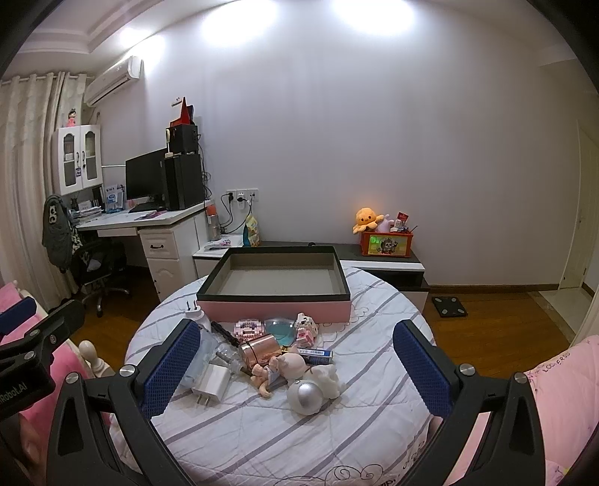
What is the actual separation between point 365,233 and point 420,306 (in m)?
0.602

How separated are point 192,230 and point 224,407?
1.352 m

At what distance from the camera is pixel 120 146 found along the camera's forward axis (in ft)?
5.191

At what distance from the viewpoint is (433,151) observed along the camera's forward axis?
1268 mm

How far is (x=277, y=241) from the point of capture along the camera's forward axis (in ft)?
5.549

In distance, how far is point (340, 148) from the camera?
4.546ft

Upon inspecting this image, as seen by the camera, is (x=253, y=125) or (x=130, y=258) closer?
(x=253, y=125)

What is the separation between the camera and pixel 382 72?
1.113 meters

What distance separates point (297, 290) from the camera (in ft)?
1.646

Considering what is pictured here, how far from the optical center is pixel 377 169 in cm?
139.7

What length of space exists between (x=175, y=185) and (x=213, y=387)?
4.564ft

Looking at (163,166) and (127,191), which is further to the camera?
(127,191)

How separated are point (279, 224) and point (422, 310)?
115.5 cm

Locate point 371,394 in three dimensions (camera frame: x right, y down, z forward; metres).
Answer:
(0.101, 0.181, 0.252)

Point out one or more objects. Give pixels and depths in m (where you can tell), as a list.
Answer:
- small doll (285,368): 0.279 m
- silver ball (305,396): 0.230 m
- copper cup (260,350): 0.300 m
- white charger (212,383): 0.257 m
- pink quilt (562,404)
- low cabinet (386,264): 1.292 m

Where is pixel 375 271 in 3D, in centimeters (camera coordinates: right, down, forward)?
(46.0, 8.5, 127.0)

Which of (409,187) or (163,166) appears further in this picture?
(409,187)

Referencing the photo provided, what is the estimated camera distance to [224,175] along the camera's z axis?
156.7 centimetres
